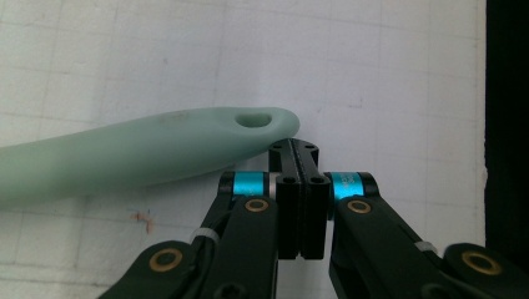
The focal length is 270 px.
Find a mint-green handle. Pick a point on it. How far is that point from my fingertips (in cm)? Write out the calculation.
Where the fingertips would meet: pixel (289, 164), depth: about 11.2 cm
Mint-green handle: pixel (174, 146), depth: about 9.5 cm
Forward = object depth - fingertip depth = 9.5 - 11.2 = -1.7 cm
Right of the fingertips: about -4.2 cm
Down from the fingertips: about -0.7 cm
Total distance = sqrt(forward^2 + right^2 + down^2) = sqrt((-1.7)^2 + (-4.2)^2 + (-0.7)^2) = 4.6 cm
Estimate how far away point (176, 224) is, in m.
0.109
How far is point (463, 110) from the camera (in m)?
0.122
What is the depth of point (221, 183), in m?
0.079
